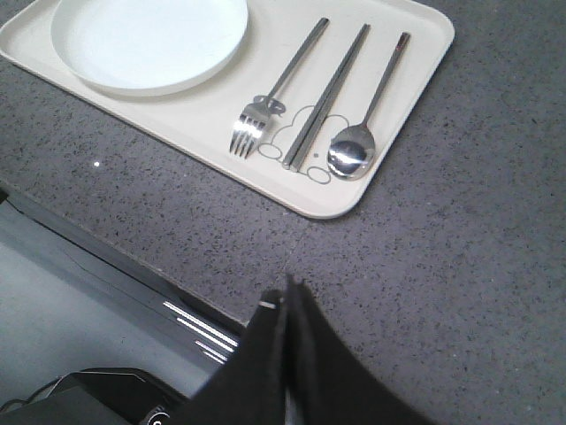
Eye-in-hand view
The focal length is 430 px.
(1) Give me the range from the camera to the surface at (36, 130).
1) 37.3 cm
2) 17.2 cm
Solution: 1
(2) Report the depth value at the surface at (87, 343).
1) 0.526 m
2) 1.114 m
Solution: 2
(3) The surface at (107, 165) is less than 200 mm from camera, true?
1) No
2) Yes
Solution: 1
